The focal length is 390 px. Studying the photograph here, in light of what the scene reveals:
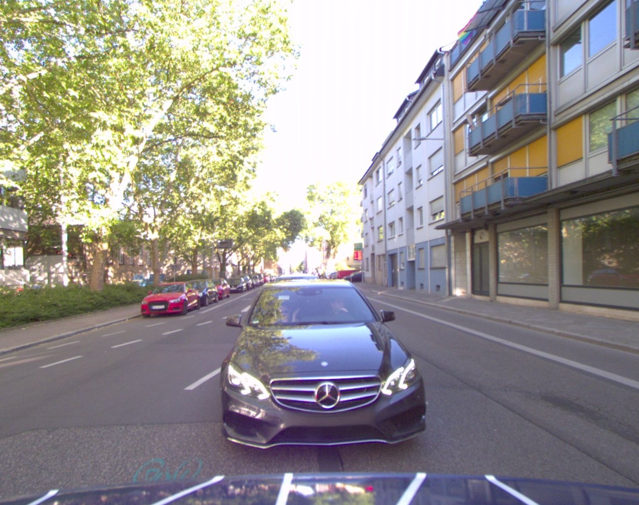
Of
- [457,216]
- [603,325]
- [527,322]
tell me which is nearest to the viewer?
[603,325]

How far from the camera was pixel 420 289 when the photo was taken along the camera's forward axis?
27.6 meters

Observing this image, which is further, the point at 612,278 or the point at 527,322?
the point at 612,278

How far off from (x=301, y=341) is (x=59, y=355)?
7.57 m

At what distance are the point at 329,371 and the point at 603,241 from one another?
19.0 m

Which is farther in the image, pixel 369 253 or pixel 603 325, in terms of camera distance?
pixel 369 253

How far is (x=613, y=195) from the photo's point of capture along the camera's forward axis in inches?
439

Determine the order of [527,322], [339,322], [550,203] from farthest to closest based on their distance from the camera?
[550,203], [527,322], [339,322]

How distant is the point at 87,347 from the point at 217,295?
13.7 m

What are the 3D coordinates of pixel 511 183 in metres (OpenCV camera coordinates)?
(6.30, -2.23, 13.78)

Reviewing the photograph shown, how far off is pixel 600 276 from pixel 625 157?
10.5 meters

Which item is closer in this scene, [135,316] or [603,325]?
[603,325]

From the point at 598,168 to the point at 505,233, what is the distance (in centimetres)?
512

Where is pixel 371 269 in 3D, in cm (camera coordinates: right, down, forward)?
(566, 209, 4483)

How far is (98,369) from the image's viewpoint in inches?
274

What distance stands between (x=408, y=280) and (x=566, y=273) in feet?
56.8

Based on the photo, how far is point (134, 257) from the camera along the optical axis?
189ft

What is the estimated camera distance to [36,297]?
1447 centimetres

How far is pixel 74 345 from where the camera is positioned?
10.2 m

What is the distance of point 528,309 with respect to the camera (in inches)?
597

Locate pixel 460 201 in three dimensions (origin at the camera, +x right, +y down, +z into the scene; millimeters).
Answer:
(7155, -2584, 21223)

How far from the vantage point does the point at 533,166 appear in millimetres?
15010

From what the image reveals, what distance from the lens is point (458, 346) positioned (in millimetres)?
8915
